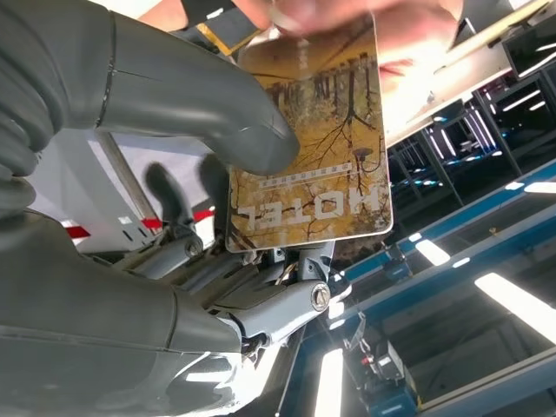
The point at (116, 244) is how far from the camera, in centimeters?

130.2

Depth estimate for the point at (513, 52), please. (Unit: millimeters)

2387

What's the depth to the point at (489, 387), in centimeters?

181.9

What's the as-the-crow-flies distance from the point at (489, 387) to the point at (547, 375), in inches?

11.5

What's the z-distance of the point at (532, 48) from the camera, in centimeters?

233.2

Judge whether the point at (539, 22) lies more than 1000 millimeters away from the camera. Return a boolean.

true

